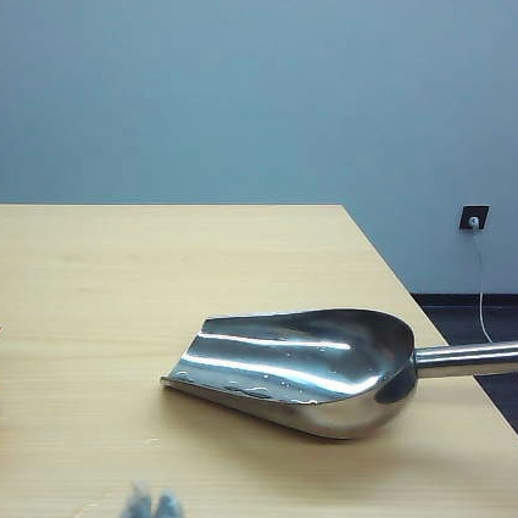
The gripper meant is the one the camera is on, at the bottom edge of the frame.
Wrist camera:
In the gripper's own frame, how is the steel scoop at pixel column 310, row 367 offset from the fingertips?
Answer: right: 0.078 m, down: 0.175 m and forward: 0.252 m
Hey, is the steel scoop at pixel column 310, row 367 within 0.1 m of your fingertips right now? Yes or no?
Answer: no
